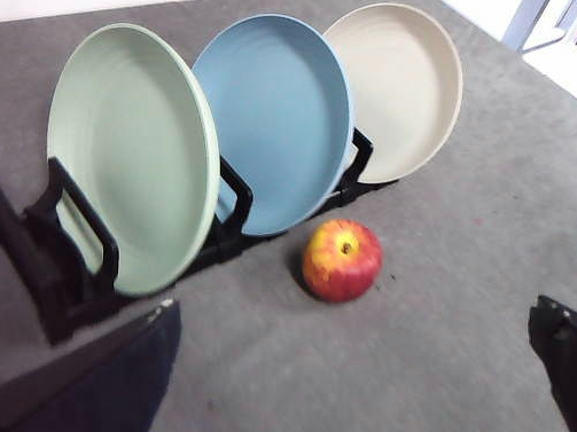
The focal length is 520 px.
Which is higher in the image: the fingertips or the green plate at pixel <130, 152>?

The green plate at pixel <130, 152>.

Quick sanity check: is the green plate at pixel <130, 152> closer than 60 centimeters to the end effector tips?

Yep.

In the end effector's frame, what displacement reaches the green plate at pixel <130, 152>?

Left by 19.3 centimeters / down by 3.8 centimeters / forward by 31.7 centimeters.

